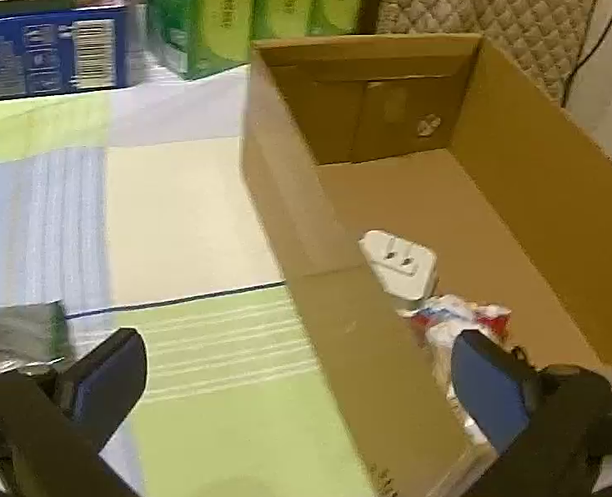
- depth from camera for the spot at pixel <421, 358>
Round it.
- 26 centimeters
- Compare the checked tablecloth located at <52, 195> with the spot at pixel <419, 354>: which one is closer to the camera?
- the spot at pixel <419, 354>
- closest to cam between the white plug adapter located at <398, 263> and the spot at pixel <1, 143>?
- the white plug adapter located at <398, 263>
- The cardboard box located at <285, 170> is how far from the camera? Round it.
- 40 centimeters
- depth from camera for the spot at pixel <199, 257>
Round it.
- 46 centimeters
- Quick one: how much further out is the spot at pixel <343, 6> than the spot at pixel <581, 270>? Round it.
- 25 centimeters
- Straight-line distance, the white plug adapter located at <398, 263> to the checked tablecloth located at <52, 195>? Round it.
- 28 centimeters
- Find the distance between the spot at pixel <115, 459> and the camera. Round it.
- 35 centimeters
